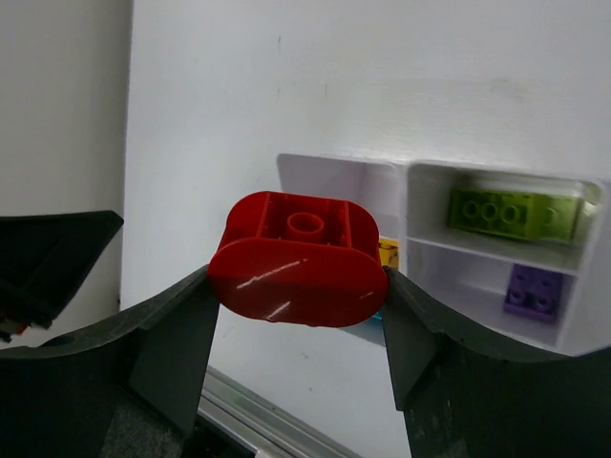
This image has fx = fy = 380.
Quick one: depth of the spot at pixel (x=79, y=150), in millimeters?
About 605 mm.
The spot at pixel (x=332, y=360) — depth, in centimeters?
About 41.3 cm.
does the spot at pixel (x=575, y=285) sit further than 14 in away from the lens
No.
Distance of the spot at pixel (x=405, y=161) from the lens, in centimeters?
About 35.1 cm.
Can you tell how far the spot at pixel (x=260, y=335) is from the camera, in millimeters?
About 471 mm.
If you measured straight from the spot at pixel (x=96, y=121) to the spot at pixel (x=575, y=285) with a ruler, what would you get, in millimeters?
About 682 mm.
